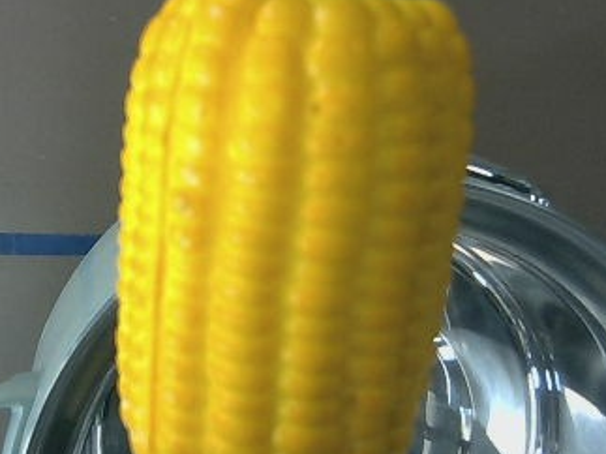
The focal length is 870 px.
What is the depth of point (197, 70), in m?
0.110
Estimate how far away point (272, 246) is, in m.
0.110
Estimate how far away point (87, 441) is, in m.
0.278
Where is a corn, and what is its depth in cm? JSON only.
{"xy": [299, 102], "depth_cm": 10.6}
